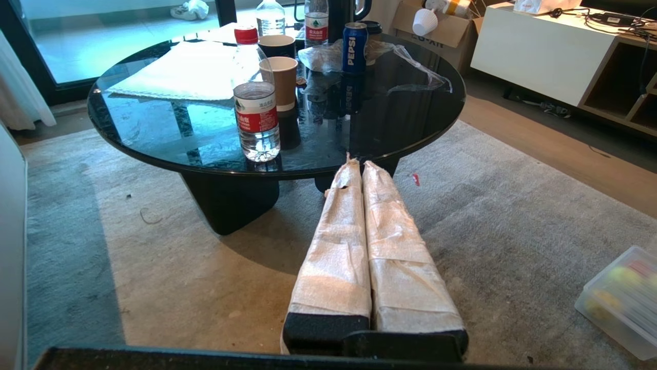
> What is the depth value of the rug at 153,267?
(A) 42.9 centimeters
(B) 90.9 centimeters
B
> What's the range from the camera to the point at 155,86?
(A) 78.2 centimeters
(B) 53.9 centimeters
A
> How far away from the viewer does the bench at 410,138 sit?
(A) 102.0 centimeters
(B) 62.2 centimeters
B
> Tell me the distance from the viewpoint to the point at 553,84.
(A) 92.1 centimeters
(B) 149.8 centimeters
B
